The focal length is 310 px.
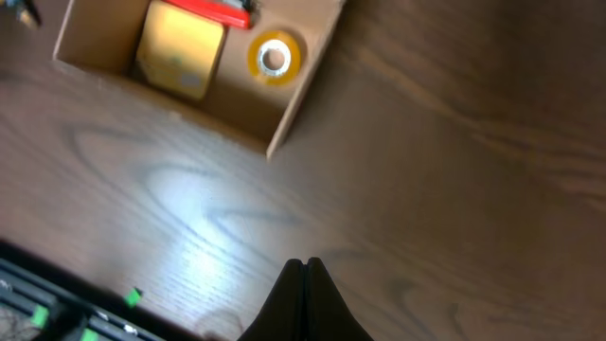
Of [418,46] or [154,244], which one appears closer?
[418,46]

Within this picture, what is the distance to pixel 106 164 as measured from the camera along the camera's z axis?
35.6cm

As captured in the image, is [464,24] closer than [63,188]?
Yes

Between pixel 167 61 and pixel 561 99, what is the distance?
1.415 ft

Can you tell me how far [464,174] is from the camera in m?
0.349

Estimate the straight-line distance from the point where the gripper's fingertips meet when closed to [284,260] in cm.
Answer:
28.4

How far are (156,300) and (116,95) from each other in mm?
251

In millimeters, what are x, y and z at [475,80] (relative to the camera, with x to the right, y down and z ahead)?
(192, -97, 334)

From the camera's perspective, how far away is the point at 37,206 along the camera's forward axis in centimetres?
36.5

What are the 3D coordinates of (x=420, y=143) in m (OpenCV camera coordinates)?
(0.136, -0.029, 0.345)

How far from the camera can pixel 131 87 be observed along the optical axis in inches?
10.96

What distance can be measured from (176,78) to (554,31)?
407 mm

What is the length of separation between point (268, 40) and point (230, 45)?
0.047m

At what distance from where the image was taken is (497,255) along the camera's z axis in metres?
0.362

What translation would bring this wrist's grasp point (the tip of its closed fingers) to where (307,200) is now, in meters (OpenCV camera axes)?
(0.008, 0.001, 0.262)

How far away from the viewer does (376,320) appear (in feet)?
1.238

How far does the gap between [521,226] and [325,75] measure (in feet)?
0.945

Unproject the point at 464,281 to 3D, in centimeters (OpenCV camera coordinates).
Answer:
(19.8, 13.6, 36.8)

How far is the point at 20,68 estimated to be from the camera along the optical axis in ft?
1.120

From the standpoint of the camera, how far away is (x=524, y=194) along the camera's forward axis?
351 mm

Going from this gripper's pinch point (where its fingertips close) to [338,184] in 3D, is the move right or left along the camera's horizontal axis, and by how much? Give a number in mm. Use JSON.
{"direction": "right", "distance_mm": 44}

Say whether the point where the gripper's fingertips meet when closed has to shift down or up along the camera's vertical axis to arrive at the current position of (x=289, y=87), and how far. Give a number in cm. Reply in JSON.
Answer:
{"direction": "up", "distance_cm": 12.5}

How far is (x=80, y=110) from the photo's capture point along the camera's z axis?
347 mm

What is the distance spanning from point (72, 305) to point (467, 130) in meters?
0.499

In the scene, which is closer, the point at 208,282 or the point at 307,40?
the point at 307,40
